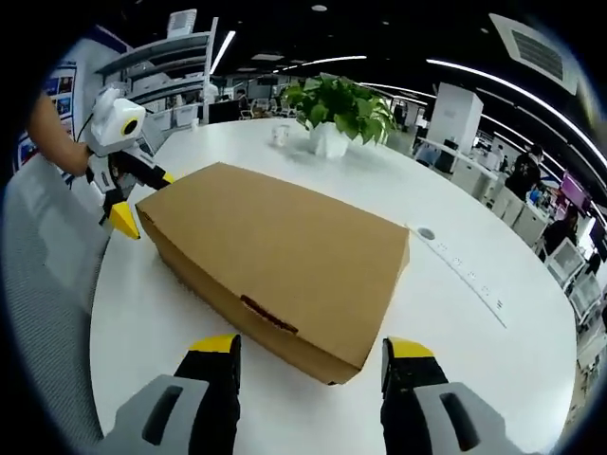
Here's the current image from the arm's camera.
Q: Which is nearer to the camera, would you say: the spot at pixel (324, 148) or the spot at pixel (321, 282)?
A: spot at pixel (321, 282)
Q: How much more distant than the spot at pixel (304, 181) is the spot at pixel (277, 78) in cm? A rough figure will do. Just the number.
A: 428
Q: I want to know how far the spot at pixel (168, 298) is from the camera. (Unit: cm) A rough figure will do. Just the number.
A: 19
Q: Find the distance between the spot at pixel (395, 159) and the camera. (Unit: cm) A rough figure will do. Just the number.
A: 81
